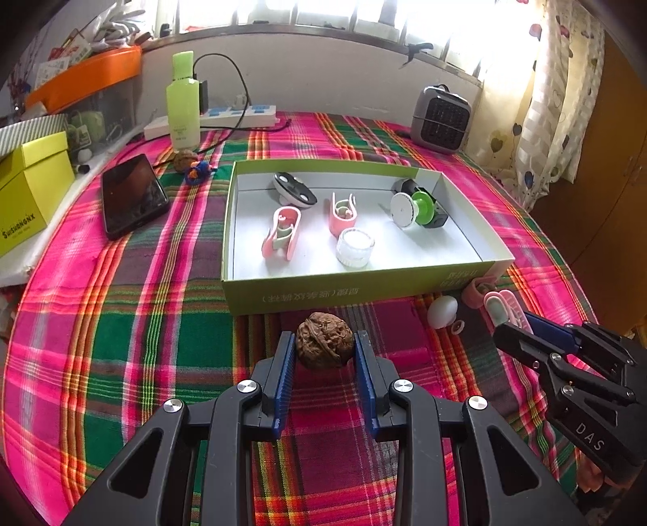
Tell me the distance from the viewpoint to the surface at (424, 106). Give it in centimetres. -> 36.1
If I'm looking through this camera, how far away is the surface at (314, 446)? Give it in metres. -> 0.110
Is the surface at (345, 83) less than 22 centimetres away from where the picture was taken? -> No
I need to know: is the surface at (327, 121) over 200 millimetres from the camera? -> Yes
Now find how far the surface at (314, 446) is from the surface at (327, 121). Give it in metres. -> 0.518
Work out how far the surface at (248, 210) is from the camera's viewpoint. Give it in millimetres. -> 216
